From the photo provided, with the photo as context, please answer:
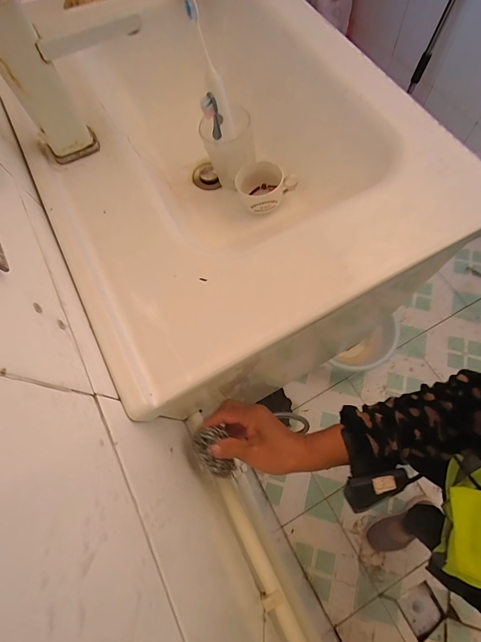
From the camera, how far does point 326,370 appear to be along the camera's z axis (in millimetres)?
1189

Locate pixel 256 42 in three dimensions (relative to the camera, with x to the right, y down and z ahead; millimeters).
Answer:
(30, -498, 558)

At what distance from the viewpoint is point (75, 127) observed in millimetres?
378

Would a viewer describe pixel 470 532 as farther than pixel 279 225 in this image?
No

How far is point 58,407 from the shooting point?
7.47 inches

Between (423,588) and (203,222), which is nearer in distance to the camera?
(203,222)

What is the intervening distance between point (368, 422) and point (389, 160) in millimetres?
336

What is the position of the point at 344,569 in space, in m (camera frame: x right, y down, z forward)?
(0.338, 0.802, 0.994)

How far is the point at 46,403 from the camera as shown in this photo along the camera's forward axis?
181mm

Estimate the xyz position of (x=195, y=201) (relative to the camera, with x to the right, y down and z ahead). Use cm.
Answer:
(-7.3, -19.6, 52.0)

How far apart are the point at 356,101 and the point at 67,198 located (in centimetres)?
43.8

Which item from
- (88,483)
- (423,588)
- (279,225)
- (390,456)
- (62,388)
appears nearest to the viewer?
(88,483)

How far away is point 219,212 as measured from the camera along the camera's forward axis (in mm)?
507

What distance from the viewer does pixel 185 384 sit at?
0.288 meters

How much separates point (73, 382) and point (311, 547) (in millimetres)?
1129

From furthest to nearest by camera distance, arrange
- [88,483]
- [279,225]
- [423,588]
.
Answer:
1. [423,588]
2. [279,225]
3. [88,483]

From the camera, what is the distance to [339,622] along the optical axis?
935 millimetres

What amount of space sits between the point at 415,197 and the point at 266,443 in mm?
334

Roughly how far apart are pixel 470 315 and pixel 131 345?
142.2cm

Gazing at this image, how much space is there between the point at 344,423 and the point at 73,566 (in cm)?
30.0

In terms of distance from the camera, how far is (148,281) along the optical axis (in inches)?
13.04

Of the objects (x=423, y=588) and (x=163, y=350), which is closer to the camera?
(x=163, y=350)

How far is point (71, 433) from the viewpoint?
18.7 cm
